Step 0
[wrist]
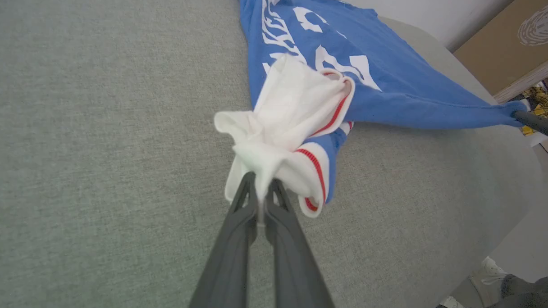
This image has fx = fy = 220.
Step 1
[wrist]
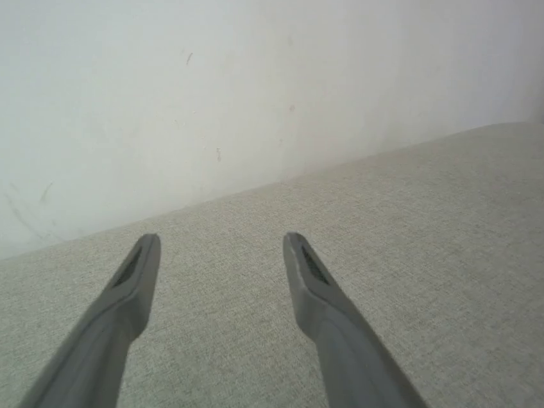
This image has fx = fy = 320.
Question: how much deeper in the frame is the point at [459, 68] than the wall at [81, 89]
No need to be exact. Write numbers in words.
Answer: thirty-five centimetres

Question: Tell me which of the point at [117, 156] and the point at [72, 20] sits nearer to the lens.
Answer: the point at [72, 20]

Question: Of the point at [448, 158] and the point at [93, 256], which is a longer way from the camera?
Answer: the point at [448, 158]

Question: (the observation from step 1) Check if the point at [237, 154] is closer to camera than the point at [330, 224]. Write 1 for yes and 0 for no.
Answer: 0

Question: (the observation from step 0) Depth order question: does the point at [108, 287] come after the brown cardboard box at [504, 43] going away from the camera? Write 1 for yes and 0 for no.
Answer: 0

